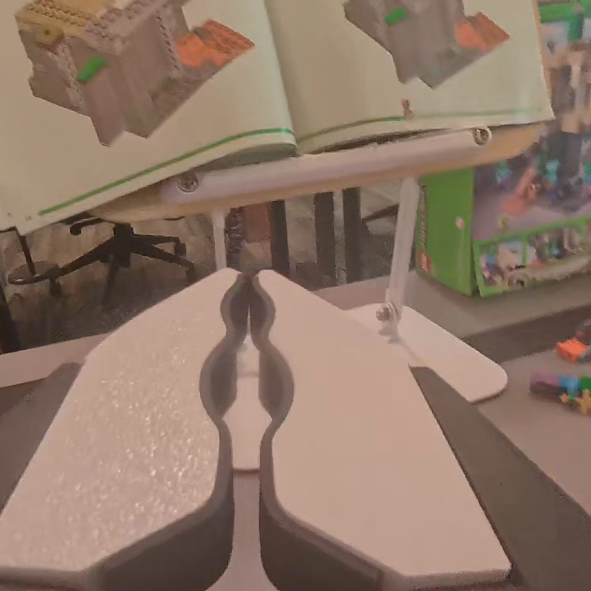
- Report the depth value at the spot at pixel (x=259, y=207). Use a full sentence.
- The spot at pixel (x=259, y=207) has a depth from the camera of 2.750 m.
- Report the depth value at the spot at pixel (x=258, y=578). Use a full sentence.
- The spot at pixel (x=258, y=578) has a depth from the camera of 0.272 m.
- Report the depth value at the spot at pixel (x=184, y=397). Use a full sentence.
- The spot at pixel (x=184, y=397) has a depth from the camera of 0.086 m.
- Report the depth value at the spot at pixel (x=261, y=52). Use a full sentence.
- The spot at pixel (x=261, y=52) has a depth from the camera of 0.317 m.
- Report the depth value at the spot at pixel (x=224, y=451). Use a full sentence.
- The spot at pixel (x=224, y=451) has a depth from the camera of 0.077 m.
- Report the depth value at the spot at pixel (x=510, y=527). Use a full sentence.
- The spot at pixel (x=510, y=527) has a depth from the camera of 0.070 m.
